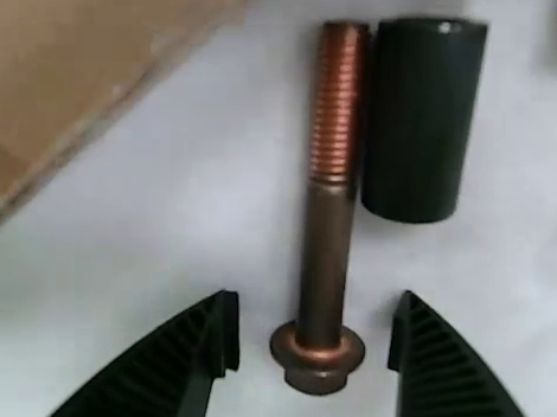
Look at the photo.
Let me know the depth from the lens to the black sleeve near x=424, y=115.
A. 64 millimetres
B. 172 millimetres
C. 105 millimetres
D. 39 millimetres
C
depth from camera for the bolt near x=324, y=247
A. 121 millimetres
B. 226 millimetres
A
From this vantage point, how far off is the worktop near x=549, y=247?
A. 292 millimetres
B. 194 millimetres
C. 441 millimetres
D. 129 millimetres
D
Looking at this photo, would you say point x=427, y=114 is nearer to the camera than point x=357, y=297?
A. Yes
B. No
A
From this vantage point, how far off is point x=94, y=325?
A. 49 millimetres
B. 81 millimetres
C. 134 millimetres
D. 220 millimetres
C
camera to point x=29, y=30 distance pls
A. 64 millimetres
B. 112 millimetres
B
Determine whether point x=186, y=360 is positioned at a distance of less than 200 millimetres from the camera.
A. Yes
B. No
A
